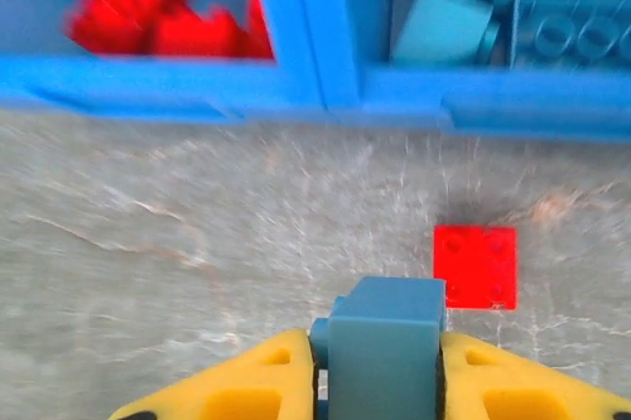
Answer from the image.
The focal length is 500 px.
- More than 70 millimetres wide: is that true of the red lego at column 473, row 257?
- No.
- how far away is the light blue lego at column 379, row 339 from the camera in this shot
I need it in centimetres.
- 8.1 centimetres.
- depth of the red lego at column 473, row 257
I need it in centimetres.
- 19.0 centimetres.
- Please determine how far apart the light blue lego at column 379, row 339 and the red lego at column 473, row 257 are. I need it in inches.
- 4.5 inches.
